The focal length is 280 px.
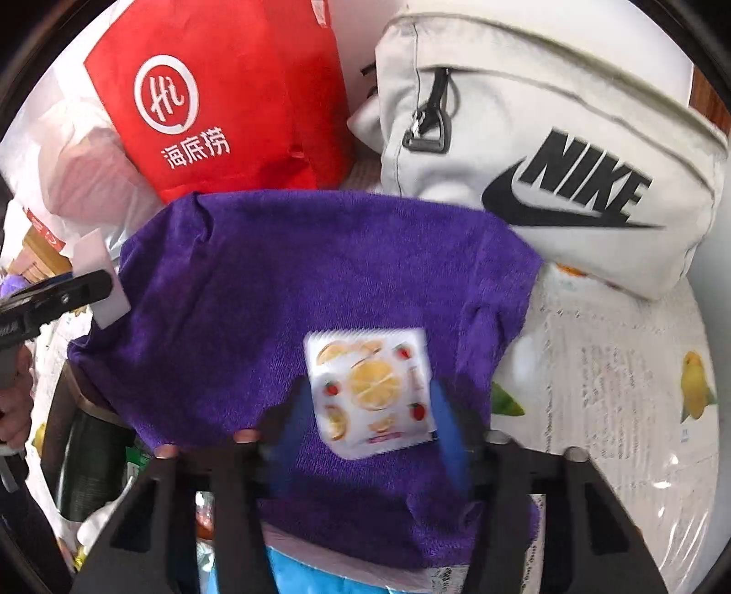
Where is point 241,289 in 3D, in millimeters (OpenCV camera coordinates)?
(-102, -17, 204)

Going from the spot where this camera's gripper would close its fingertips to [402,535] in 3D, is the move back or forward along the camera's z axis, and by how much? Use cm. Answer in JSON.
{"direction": "back", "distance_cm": 3.2}

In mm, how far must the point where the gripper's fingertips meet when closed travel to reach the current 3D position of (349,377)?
31

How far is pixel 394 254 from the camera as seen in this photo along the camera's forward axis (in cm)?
19.5

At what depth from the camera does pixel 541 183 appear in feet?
0.45

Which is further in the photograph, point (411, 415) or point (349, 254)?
point (349, 254)

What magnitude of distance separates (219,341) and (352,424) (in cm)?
11.5

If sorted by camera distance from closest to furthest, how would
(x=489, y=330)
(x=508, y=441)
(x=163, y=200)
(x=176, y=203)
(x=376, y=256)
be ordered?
(x=508, y=441)
(x=489, y=330)
(x=376, y=256)
(x=176, y=203)
(x=163, y=200)

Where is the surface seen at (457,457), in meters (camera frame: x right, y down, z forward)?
(0.027, 0.046, 0.077)

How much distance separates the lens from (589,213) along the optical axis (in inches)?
5.19

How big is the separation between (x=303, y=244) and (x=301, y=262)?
0.02m

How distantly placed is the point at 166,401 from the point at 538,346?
0.859ft

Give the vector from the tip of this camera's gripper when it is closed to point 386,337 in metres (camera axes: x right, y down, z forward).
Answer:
(0.008, -0.020, 0.038)

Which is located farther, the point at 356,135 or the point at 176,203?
the point at 176,203

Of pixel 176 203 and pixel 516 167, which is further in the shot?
pixel 176 203

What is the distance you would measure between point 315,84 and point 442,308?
7.93 inches

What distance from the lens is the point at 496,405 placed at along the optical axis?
142 millimetres

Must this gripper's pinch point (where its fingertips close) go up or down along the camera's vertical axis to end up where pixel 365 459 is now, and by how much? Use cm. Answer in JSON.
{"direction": "down", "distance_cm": 4.2}

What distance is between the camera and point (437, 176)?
17.1 centimetres

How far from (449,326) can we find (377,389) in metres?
0.06

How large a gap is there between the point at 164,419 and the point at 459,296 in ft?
0.73

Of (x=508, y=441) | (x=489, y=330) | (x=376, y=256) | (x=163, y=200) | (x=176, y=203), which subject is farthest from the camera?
(x=163, y=200)

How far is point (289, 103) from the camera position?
0.15 metres

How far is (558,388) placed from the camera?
14.0 cm

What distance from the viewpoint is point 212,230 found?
0.25 m

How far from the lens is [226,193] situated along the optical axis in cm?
22.6

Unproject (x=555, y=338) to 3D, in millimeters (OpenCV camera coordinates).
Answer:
(121, 19, 156)
